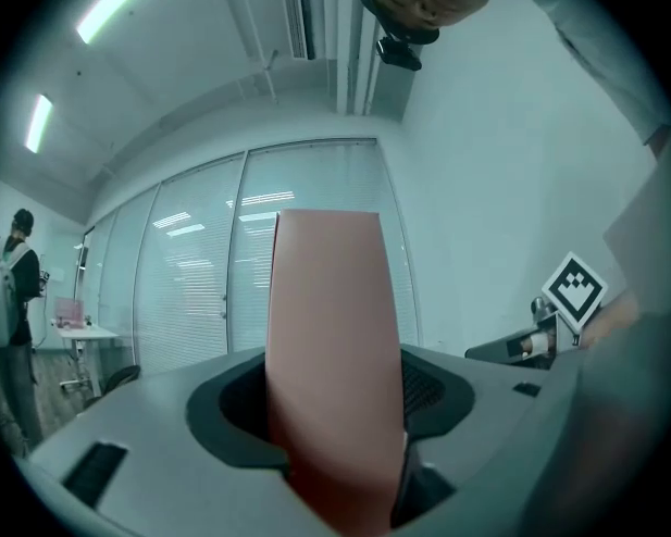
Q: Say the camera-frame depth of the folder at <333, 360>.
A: Somewhere near 6.3 centimetres.
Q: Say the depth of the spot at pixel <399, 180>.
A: Somewhere near 100.4 centimetres.
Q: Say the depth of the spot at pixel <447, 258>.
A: Somewhere near 88.3 centimetres.
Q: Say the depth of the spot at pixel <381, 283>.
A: Somewhere near 8.2 centimetres.
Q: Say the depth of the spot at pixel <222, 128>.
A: Somewhere near 118.9 centimetres.
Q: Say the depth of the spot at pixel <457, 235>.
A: Somewhere near 79.8 centimetres.
